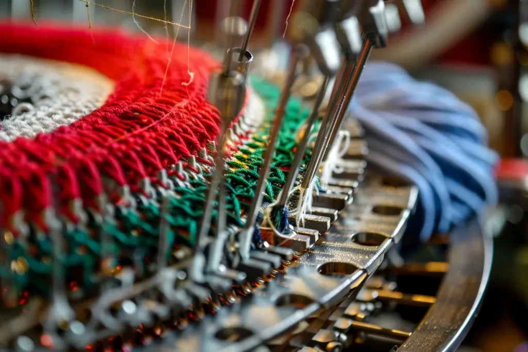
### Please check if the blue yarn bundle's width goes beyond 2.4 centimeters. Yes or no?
Yes.

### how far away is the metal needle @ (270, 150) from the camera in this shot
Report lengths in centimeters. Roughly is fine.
The camera sees the metal needle @ (270, 150) at a depth of 23 centimeters.

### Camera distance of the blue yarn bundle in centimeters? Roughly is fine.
The blue yarn bundle sits 34 centimeters from the camera.

